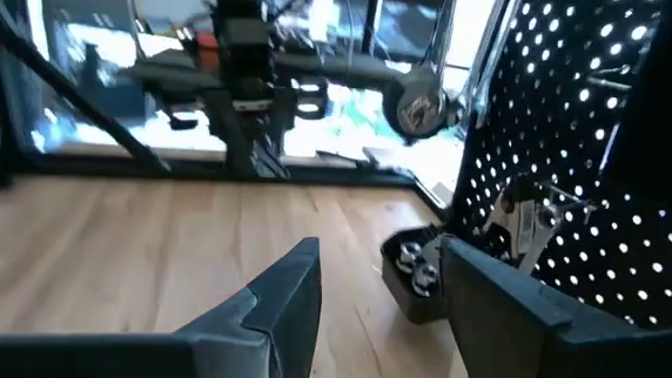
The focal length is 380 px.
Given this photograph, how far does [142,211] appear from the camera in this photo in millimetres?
580

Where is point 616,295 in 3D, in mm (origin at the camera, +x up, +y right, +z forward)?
(-85, 223, 294)

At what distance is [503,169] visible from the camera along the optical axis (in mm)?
393

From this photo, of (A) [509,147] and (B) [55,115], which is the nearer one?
(A) [509,147]

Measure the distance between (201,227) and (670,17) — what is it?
549mm

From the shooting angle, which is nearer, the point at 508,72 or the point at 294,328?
the point at 294,328

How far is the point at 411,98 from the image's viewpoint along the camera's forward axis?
34.3 centimetres

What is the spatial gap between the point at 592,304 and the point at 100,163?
0.73 meters

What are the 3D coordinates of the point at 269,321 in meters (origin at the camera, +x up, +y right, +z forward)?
(-0.021, -0.011, 0.062)

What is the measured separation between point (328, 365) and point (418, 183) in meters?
0.52

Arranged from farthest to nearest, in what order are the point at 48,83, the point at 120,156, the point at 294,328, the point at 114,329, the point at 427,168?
the point at 427,168 > the point at 120,156 > the point at 48,83 > the point at 114,329 > the point at 294,328

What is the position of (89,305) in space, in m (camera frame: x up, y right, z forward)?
(-0.122, -0.257, 0.403)

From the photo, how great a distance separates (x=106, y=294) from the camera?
0.42 m

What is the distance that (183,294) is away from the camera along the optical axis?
1.438 feet

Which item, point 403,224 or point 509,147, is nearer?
point 509,147

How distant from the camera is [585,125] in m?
0.31

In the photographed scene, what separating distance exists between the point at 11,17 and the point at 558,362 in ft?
2.54

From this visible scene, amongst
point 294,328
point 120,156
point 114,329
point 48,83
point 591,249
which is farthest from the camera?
point 120,156

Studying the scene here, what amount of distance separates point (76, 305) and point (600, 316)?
472mm

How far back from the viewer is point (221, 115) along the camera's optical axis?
1.361 ft

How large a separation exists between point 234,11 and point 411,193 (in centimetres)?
51.3

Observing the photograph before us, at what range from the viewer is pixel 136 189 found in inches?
25.04

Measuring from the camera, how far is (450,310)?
9.5 centimetres
